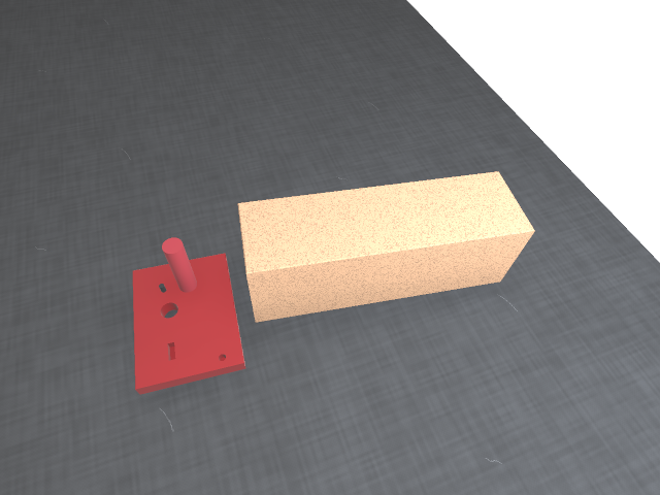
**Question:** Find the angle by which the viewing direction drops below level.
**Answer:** 54 deg

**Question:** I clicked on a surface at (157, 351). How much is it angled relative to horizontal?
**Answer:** 0 deg

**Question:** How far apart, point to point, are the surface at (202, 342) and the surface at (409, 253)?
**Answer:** 7.2 inches

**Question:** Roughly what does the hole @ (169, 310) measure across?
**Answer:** 0.6 inches

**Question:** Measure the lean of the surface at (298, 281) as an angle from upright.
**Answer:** 0 deg

